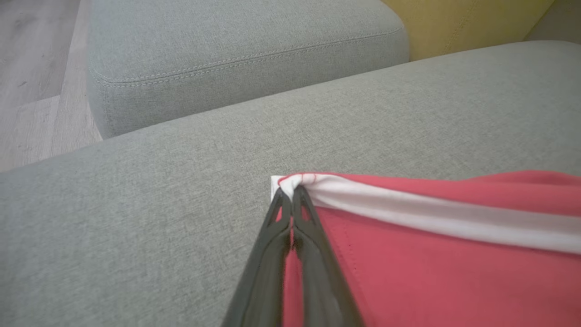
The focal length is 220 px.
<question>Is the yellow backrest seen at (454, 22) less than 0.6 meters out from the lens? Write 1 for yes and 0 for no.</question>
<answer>1</answer>
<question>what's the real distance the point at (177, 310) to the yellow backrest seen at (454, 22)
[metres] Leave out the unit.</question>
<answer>0.576</answer>
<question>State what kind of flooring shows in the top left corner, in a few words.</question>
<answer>Light wood-look planks</answer>
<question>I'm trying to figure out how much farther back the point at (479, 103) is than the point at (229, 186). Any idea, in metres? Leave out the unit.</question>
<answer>0.058</answer>
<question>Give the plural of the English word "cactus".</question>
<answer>Cacti or cactuses</answer>
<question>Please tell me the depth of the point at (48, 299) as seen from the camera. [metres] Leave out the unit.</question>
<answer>0.096</answer>
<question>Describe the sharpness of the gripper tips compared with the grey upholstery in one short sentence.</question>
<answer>The gripper tips look blurrier than the grey upholstery.</answer>
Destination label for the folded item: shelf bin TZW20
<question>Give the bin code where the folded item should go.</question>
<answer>TZW20</answer>
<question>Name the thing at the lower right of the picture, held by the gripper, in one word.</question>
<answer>Cloth</answer>
